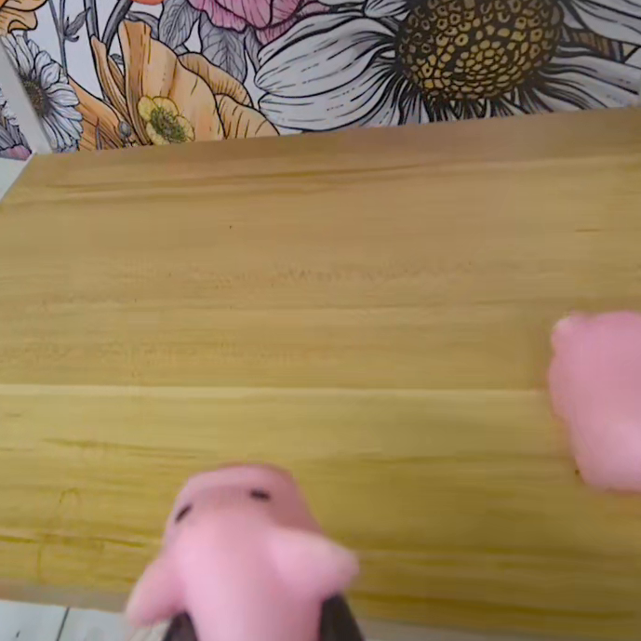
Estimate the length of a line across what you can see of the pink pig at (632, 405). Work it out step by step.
Real size ~ 3.8 cm
Edges: (628, 312), (637, 491)
Size in the image = sqrt((637 - 628)**2 + (491 - 312)**2) = 179 px
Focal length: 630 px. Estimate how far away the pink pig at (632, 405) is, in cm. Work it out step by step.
Distance = focal length * real size / size in the image = 630 * 3.8 / 179 = 13.4 cm
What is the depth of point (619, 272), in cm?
19.4
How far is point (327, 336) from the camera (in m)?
0.197
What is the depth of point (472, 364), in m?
0.180
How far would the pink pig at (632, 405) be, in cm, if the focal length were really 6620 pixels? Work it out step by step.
Distance = focal length * real size / size in the image = 6620 * 3.8 / 179 = 140.5 cm
